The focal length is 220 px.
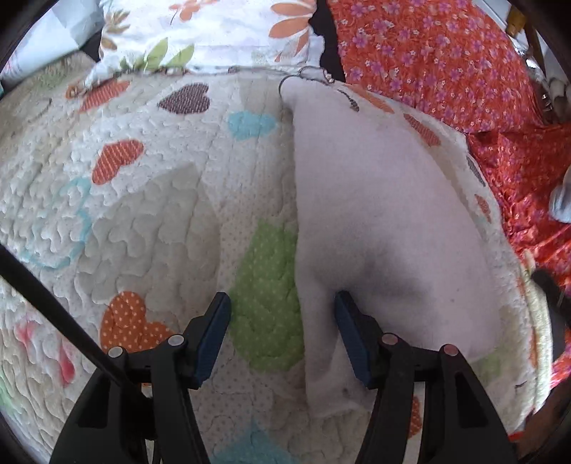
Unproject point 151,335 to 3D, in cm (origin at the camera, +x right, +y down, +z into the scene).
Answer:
(-7.6, 5.6, 10.3)

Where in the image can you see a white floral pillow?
(200, 32)

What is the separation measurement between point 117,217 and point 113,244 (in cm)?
2.4

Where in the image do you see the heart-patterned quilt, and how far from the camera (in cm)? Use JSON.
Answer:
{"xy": [142, 221], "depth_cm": 13.6}

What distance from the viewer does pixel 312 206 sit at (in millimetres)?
129

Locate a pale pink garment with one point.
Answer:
(385, 199)

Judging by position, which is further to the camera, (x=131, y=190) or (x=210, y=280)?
(x=131, y=190)

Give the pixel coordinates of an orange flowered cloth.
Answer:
[445,64]

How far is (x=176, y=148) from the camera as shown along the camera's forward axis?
175 millimetres

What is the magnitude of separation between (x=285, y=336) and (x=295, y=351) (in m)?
0.011

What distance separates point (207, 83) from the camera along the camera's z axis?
0.233 metres

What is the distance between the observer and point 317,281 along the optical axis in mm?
115

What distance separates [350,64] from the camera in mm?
337

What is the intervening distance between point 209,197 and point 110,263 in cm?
8.9

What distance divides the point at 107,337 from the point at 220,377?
0.075m

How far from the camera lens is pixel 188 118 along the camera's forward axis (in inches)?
7.79

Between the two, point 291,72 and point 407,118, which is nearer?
point 291,72

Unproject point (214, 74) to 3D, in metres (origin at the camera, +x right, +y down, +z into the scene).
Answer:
(-0.100, -0.242, 0.245)

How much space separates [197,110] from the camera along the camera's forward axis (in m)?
0.205

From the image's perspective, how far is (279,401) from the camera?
0.099 m

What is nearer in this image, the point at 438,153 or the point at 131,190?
the point at 131,190
